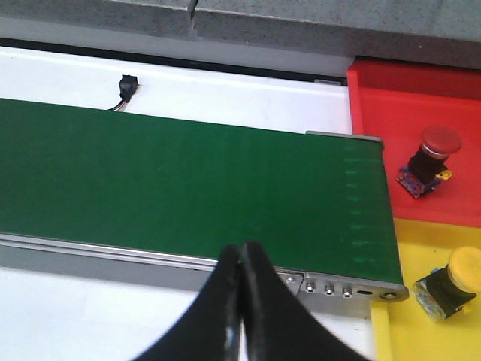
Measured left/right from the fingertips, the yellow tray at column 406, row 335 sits 0.142 meters to the right.
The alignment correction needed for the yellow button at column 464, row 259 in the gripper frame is 0.173 meters to the right and 0.095 meters down.
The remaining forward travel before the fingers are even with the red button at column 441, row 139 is 0.258 meters.
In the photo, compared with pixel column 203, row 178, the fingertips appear lower.
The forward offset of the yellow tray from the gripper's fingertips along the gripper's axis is 0.157 meters.
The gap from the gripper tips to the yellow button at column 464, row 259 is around 0.250 meters.
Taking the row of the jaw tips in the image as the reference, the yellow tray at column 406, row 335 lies below it.
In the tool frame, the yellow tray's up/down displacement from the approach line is 0.175 meters down.
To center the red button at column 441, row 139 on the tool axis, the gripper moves 0.195 meters to the right and 0.028 meters down.
